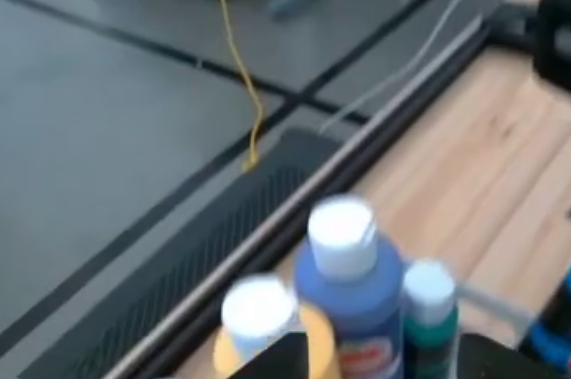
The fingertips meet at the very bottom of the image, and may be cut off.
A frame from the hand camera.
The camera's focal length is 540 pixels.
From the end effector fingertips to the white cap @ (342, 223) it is 11.5 cm.
